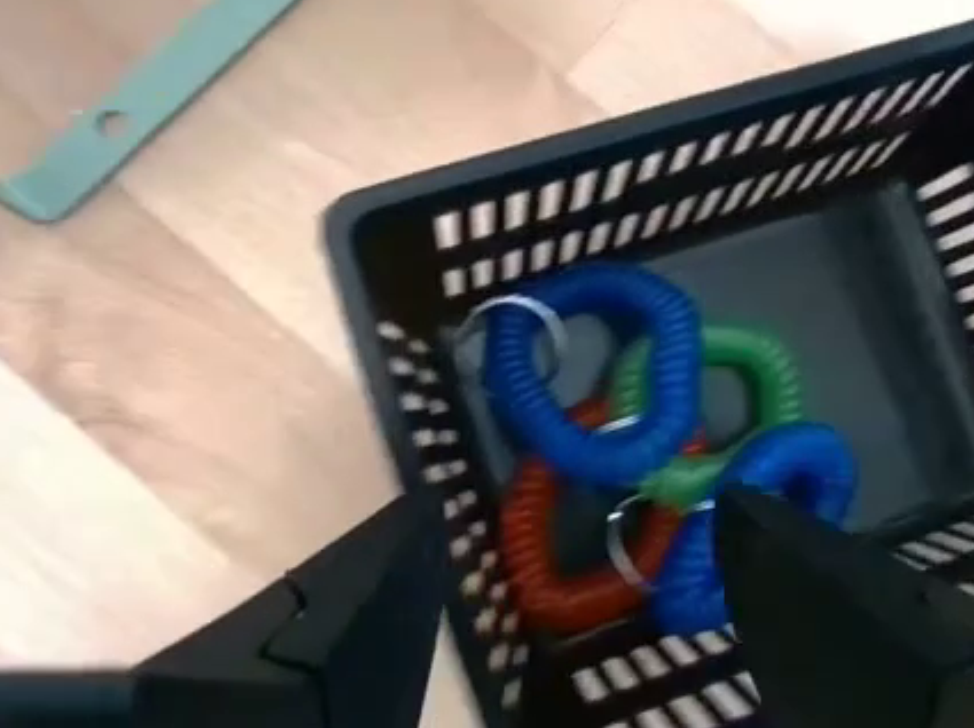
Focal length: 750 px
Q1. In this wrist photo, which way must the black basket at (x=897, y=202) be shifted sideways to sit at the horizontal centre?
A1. left

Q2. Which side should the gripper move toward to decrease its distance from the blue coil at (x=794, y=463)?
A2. right

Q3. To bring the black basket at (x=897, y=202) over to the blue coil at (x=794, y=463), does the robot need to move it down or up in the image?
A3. down

